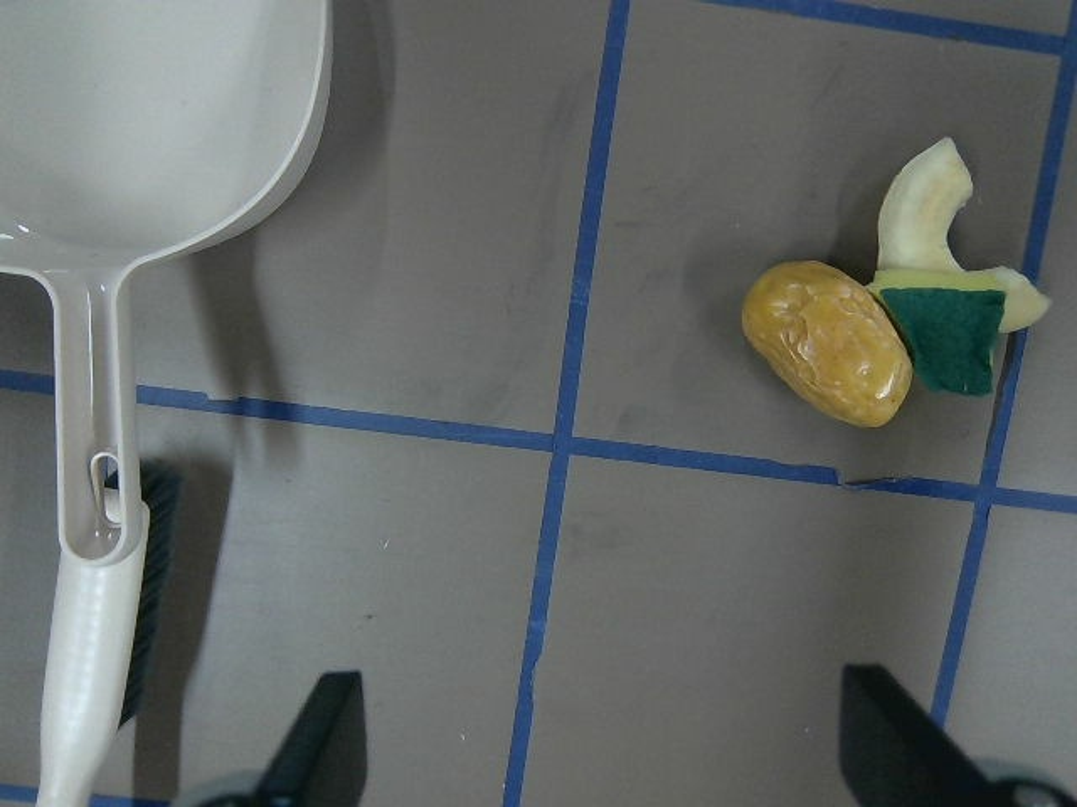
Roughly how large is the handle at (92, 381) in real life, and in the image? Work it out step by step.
True span ≈ 12.7 cm
Opposite edges: (86, 271), (102, 563)
Apparent span = √((102 − 86)² + (563 − 271)²) = 292 px
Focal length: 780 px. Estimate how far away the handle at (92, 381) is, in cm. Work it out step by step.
Distance = focal length × true span ÷ apparent span = 780 × 12.7 ÷ 292 = 33.9 cm
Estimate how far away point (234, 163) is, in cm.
39.5
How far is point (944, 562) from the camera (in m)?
0.43
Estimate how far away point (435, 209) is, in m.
0.40
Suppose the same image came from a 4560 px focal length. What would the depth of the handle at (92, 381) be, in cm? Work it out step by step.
Distance = focal length × true span ÷ apparent span = 4560 × 12.7 ÷ 292 = 198.3 cm
